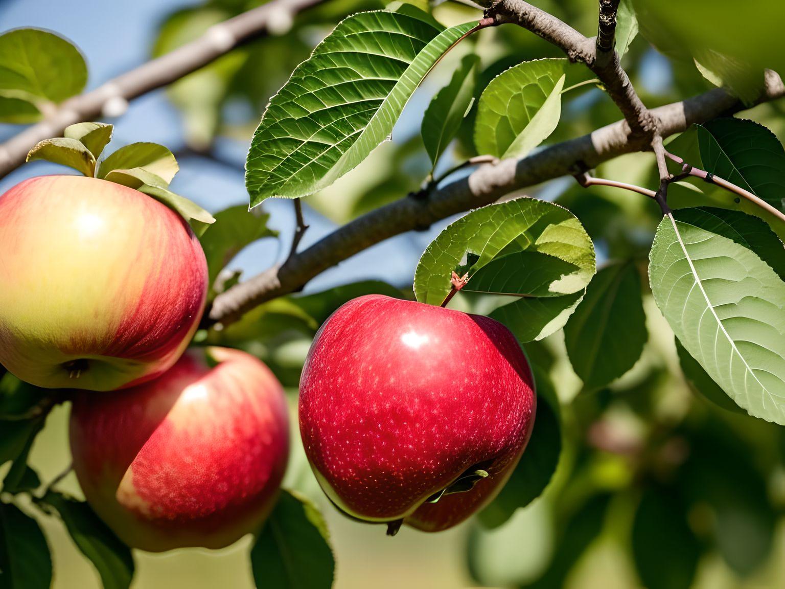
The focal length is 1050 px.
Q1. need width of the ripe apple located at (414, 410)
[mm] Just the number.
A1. 77

